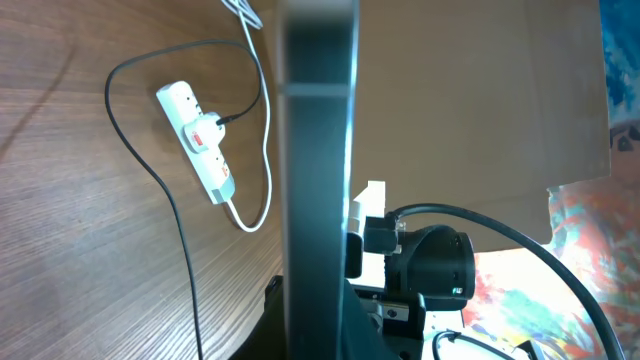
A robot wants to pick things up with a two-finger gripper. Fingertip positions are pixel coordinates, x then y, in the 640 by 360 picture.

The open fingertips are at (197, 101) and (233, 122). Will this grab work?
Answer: Yes

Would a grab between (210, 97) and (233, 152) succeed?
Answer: Yes

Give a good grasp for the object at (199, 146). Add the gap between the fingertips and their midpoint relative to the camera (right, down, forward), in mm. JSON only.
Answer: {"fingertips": [[212, 104], [229, 147]], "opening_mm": 69, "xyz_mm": [-153, -84, 498]}

